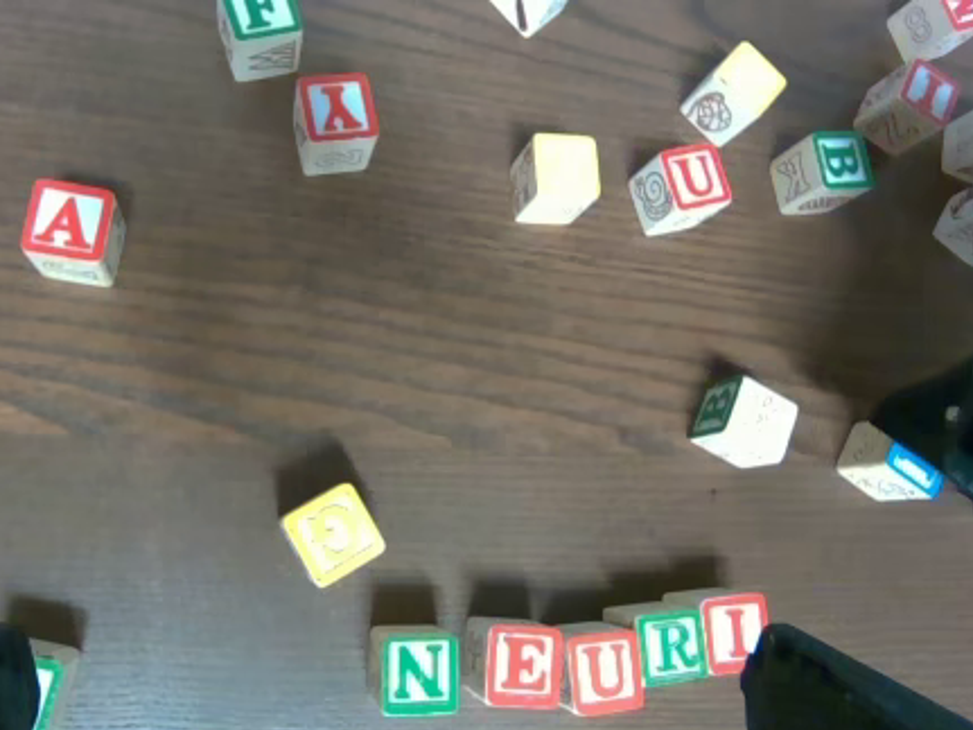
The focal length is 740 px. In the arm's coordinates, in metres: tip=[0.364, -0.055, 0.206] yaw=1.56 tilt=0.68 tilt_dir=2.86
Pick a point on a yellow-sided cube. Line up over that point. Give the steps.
Yellow-sided cube: at (330, 529)
Going straight down, the gripper lands at: (270, 588)
Gap right in the image ≈ 0.020 m
Gap up in the image ≈ 0.023 m
Image right, in the arm's axes = (cos(yaw), sin(yaw)) = (cos(1.56), sin(1.56)) = (0.011, 1.000)
Image up, in the arm's axes = (-sin(yaw), cos(yaw)) = (-1.000, 0.011)
Move = gap right · image right + gap up · image up = 0.020 · (0.011, 1.000) + 0.023 · (-1.000, 0.011) = (-0.023, 0.020) m
Target = tip + move = (0.364, -0.055) + (-0.023, 0.020) = (0.341, -0.035) m
Length of the move = √((-0.023)² + 0.020²) = 0.030 m
Lined up before moving (within 0.02 m)? 0.030 ≥ 0.02, so no
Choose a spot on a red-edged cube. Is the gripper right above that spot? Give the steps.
Red-edged cube: at (75, 229)
Going straight down, the gripper lands at: (270, 588)
Gap right in the image ≈ -0.080 m
Gap up in the image ≈ 0.133 m
Image right, in the arm's axes = (cos(yaw), sin(yaw)) = (cos(1.56), sin(1.56)) = (0.011, 1.000)
Image up, in the arm's axes = (-sin(yaw), cos(yaw)) = (-1.000, 0.011)
Move = gap right · image right + gap up · image up = -0.080 · (0.011, 1.000) + 0.133 · (-1.000, 0.011) = (-0.134, -0.079) m
Target = tip + move = (0.364, -0.055) + (-0.134, -0.079) = (0.230, -0.134) m
Length of the move = √((-0.134)² + (-0.079)²) = 0.156 m
Lined up (within 0.02 m)? 0.156 ≥ 0.02, so no
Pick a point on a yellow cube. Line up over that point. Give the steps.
Yellow cube: at (743, 87)
Going straight down, the gripper lands at: (270, 588)
Gap right in the image ≈ 0.212 m
Gap up in the image ≈ 0.233 m
Image right, in the arm's axes = (cos(yaw), sin(yaw)) = (cos(1.56), sin(1.56)) = (0.011, 1.000)
Image up, in the arm's axes = (-sin(yaw), cos(yaw)) = (-1.000, 0.011)
Move = gap right · image right + gap up · image up = 0.212 · (0.011, 1.000) + 0.233 · (-1.000, 0.011) = (-0.231, 0.215) m
Target = tip + move = (0.364, -0.055) + (-0.231, 0.215) = (0.133, 0.160) m
Length of the move = √((-0.231)² + 0.215²) = 0.316 m
Lined up before moving (within 0.02 m)? 0.316 ≥ 0.02, so no
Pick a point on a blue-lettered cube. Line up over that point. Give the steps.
Blue-lettered cube: at (879, 464)
Going straight down, the gripper lands at: (270, 588)
Gap right in the image ≈ 0.274 m
Gap up in the image ≈ 0.056 m
Image right, in the arm's axes = (cos(yaw), sin(yaw)) = (cos(1.56), sin(1.56)) = (0.011, 1.000)
Image up, in the arm's axes = (-sin(yaw), cos(yaw)) = (-1.000, 0.011)
Move = gap right · image right + gap up · image up = 0.274 · (0.011, 1.000) + 0.056 · (-1.000, 0.011) = (-0.053, 0.275) m
Target = tip + move = (0.364, -0.055) + (-0.053, 0.275) = (0.311, 0.220) m
Length of the move = √((-0.053)² + 0.275²) = 0.280 m
Lined up before moving (within 0.02 m)? 0.280 ≥ 0.02, so no
